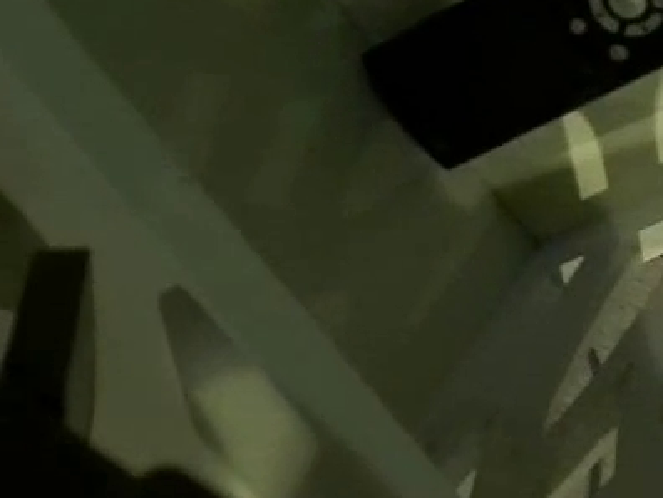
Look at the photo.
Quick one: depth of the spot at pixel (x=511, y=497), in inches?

15.1 in

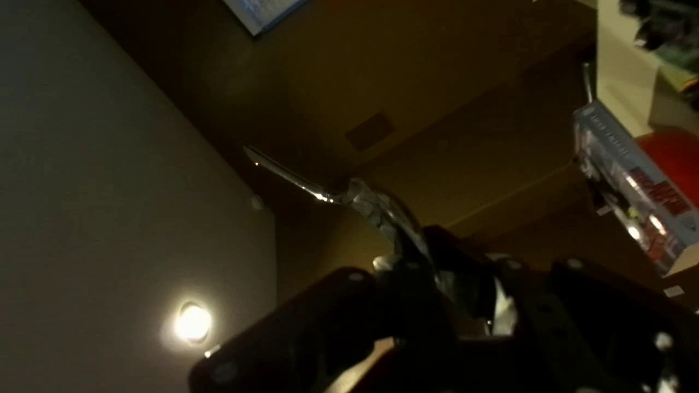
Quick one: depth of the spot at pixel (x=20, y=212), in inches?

52.2 in

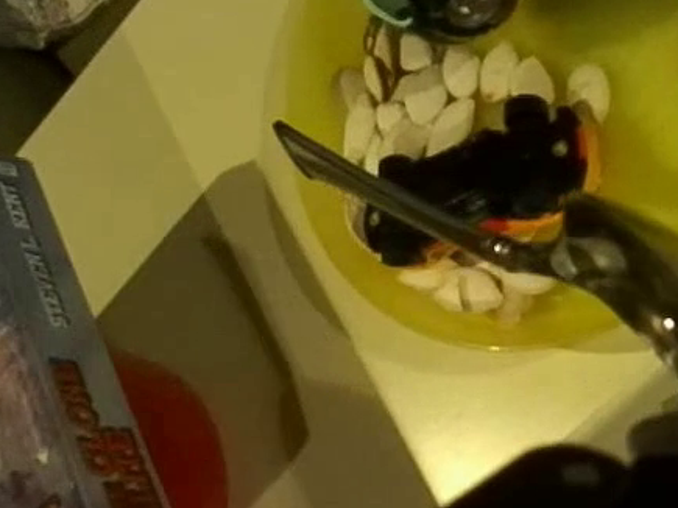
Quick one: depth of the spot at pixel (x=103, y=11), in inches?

79.3 in

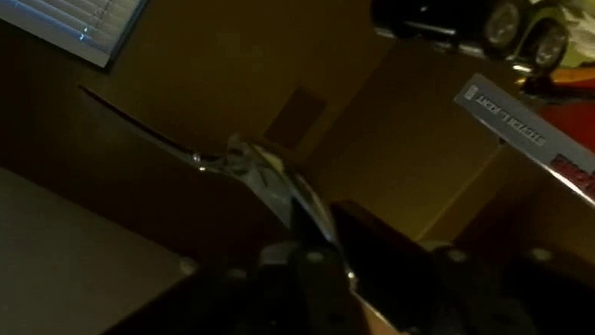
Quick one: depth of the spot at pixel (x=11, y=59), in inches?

83.0 in

